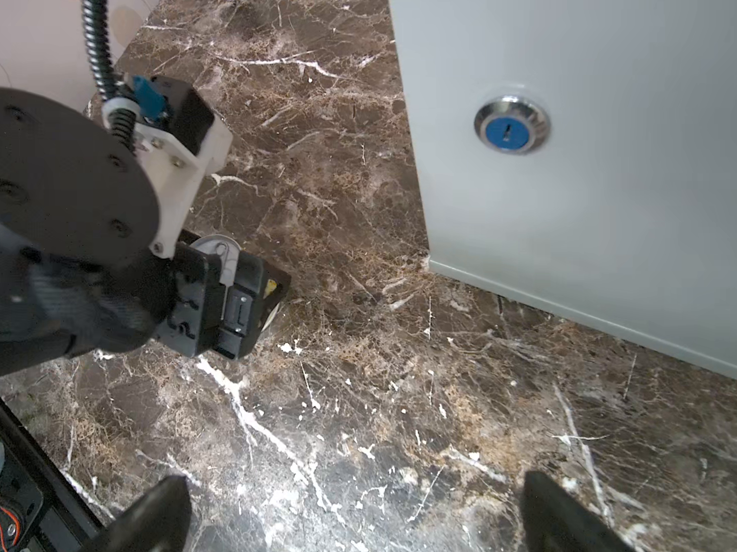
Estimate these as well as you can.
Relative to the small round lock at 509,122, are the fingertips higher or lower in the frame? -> lower
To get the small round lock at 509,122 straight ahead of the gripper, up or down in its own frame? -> up
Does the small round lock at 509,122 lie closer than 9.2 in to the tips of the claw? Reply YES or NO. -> YES
